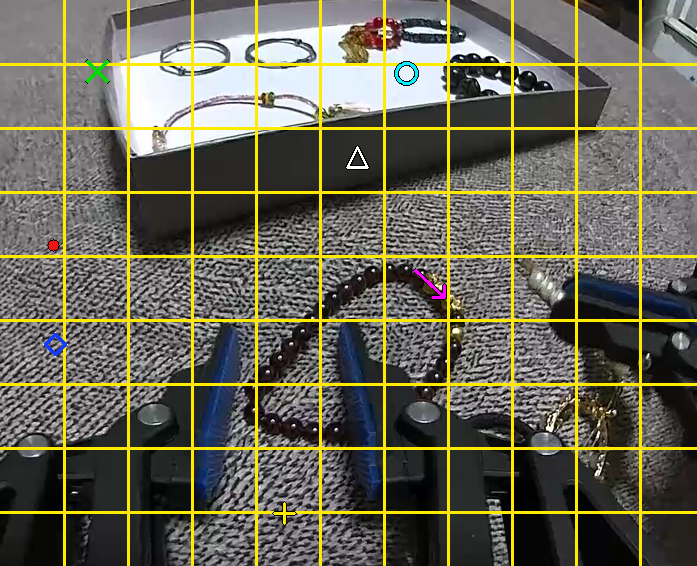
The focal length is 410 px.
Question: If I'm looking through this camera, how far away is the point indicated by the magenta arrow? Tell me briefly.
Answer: Maybe 13.3 cm.

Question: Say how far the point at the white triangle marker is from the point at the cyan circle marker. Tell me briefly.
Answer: Roughly 13.6 cm.

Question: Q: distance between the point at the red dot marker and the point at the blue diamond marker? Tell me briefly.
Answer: approx 4.4 cm

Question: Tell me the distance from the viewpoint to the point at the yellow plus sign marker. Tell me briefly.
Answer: Roughly 8.7 cm from the viewpoint.

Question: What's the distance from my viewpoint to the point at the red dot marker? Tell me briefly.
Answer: Looks like 12.1 cm.

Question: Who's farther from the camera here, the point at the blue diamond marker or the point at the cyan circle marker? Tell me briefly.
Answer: the point at the cyan circle marker

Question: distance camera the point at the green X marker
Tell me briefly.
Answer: Looks like 20.3 cm.

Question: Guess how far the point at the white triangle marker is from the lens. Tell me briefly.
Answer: Roughly 14.9 cm.

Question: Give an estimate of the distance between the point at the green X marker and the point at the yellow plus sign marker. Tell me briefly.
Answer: It comes to 26.6 cm.

